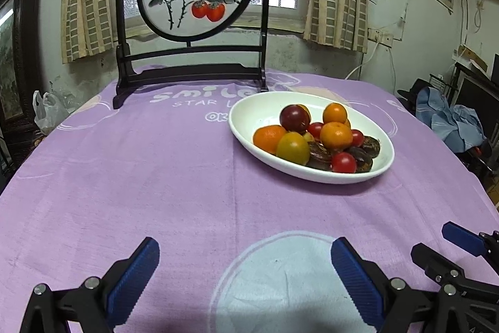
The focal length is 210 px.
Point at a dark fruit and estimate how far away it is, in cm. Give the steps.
Location: (293, 117)
Endpoints: (279, 114), (309, 121)
Apparent span = √((309 − 279)² + (121 − 114)²) = 31 px
True span ≈ 3.9 cm
Distance = focal length × true span / apparent span = 210 × 3.9 / 31 = 26.4 cm
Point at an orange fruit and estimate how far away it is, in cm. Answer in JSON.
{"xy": [335, 134], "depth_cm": 24.1}
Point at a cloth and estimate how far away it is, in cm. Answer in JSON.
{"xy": [245, 301], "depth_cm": 14.3}
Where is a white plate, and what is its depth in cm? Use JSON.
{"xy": [253, 113], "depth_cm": 34.2}
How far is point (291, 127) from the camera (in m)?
0.256
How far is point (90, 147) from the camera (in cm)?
27.6
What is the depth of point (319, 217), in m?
0.205
